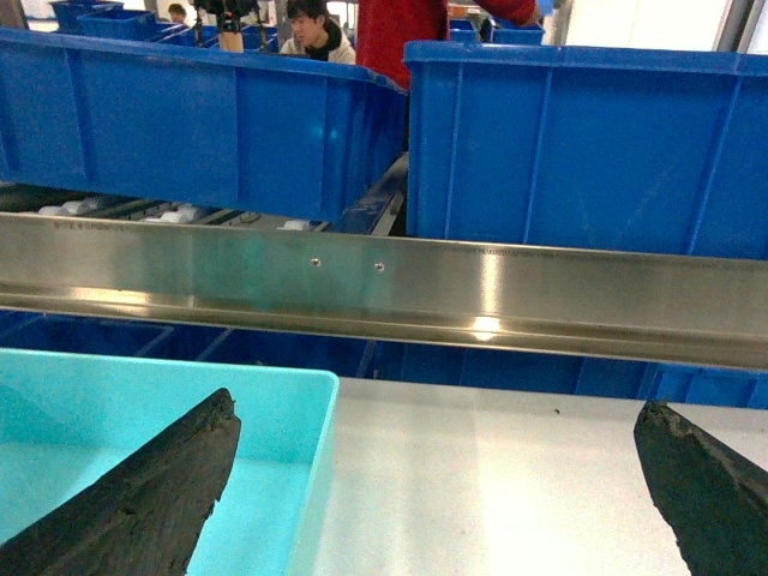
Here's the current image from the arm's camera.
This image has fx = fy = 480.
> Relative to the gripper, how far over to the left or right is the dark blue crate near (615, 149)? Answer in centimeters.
right: 15.8 cm
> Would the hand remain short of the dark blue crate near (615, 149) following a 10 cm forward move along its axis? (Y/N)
Y
